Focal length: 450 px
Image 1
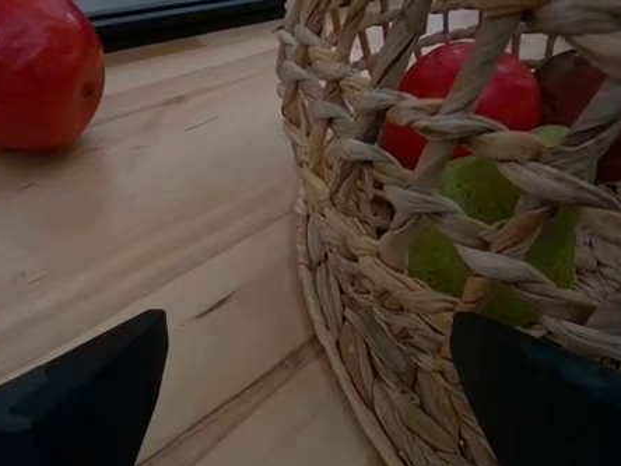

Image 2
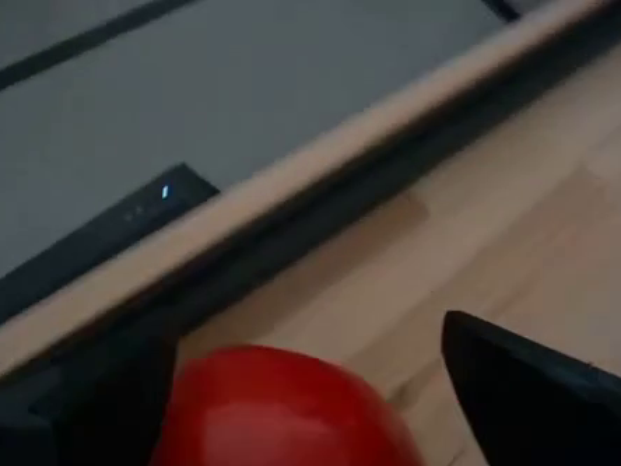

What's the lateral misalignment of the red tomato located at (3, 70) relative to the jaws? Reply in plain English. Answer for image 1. Should be 5.3 inches to the left.
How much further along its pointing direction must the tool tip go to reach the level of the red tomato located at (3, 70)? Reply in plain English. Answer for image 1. 4.7 inches from the fingertips.
